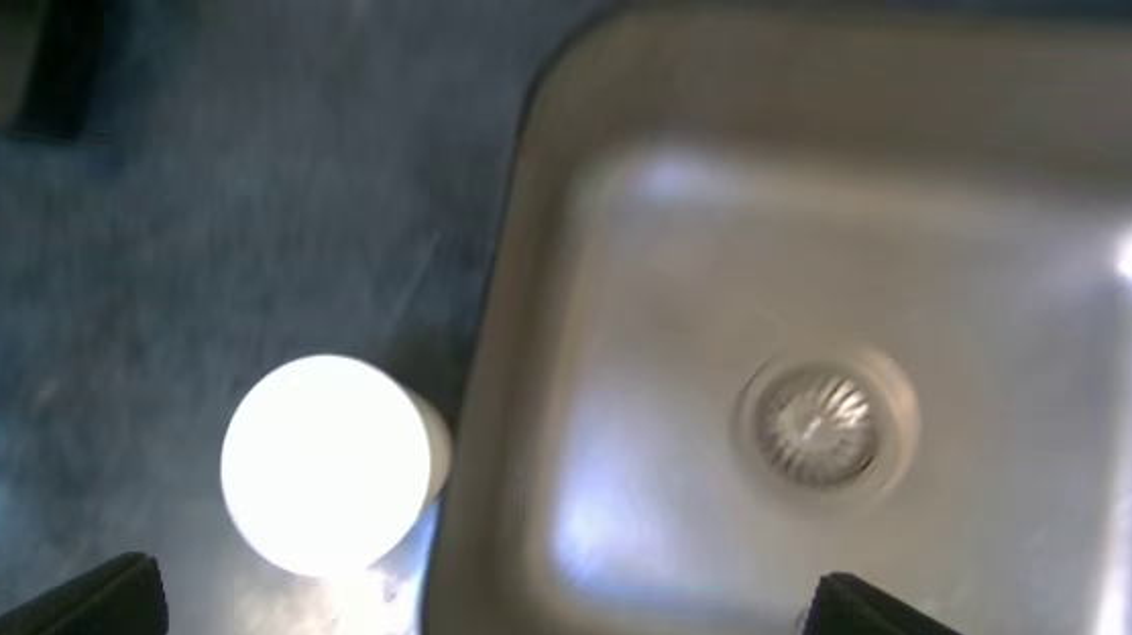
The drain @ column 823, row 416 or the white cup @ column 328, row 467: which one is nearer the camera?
the white cup
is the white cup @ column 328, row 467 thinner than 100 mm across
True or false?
true
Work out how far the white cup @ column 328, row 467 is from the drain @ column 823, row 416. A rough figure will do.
about 0.21 m
